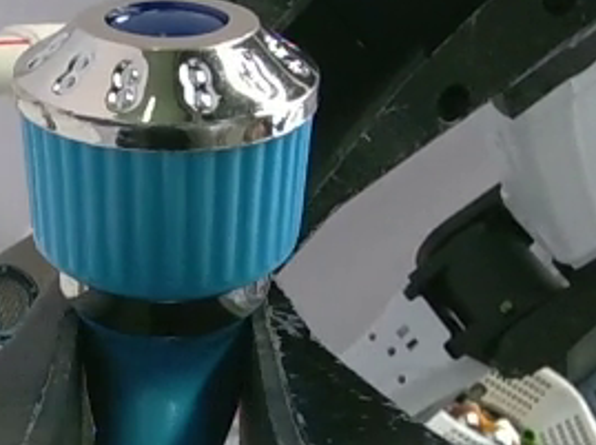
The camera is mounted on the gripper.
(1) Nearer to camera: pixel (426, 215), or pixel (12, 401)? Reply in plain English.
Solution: Looks like pixel (12, 401).
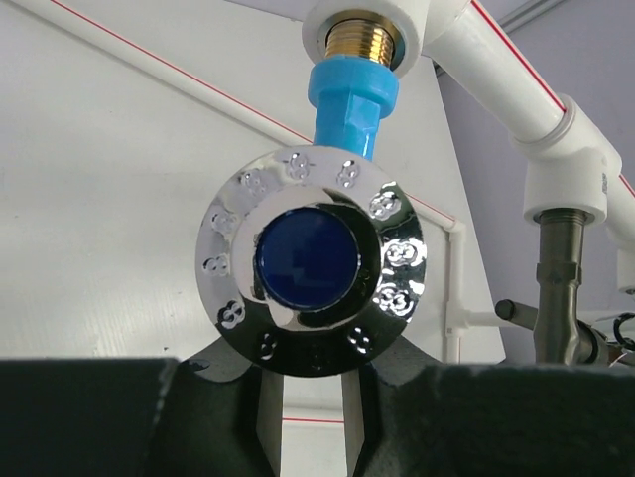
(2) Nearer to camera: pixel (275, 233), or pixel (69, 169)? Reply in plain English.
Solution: Looks like pixel (275, 233).
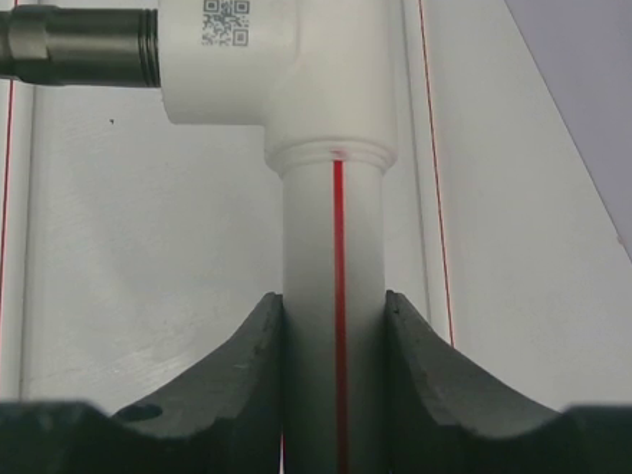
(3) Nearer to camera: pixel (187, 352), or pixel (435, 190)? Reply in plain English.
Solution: Looks like pixel (187, 352).
